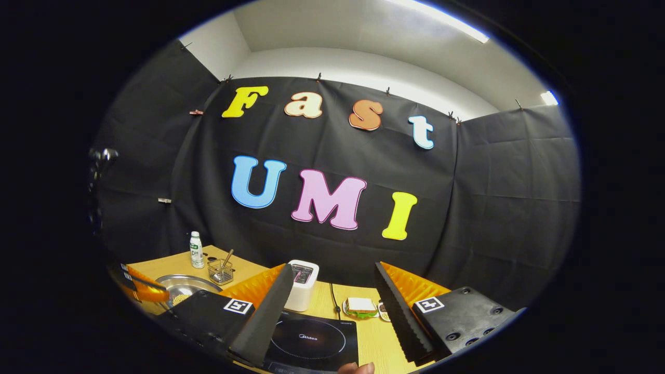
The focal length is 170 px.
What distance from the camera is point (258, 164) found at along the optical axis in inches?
36.30

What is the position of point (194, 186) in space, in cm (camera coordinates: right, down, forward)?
(-88.2, -3.0, 78.0)

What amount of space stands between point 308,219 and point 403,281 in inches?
33.57

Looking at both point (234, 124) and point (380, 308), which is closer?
point (380, 308)

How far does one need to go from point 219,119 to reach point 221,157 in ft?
1.179

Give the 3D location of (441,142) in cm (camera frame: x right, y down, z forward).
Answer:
(84.2, -42.9, 105.4)

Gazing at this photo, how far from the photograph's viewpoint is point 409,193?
3.183 feet

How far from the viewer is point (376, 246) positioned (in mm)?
913

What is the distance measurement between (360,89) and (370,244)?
128.7 centimetres

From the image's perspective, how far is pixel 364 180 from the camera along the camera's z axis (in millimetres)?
963

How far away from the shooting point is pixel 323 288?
0.677 m

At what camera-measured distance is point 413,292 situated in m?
0.078

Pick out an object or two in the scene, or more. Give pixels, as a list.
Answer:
- pot (184, 284)
- cooktop (312, 340)

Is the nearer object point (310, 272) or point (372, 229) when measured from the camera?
point (310, 272)

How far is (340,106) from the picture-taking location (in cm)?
103.7

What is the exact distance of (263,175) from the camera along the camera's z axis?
93.1cm

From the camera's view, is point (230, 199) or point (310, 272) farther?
point (230, 199)

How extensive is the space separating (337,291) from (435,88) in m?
2.234
